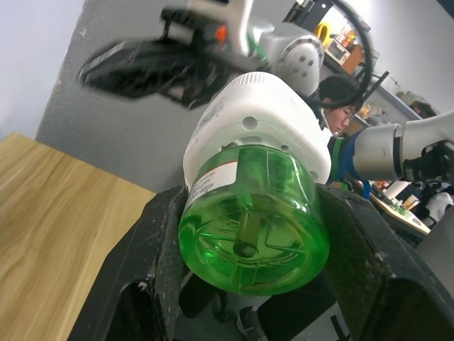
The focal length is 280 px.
### The green liquid bottle near (252, 234) width? Tell me briefly.
The width across the green liquid bottle near (252, 234) works out to 0.040 meters.

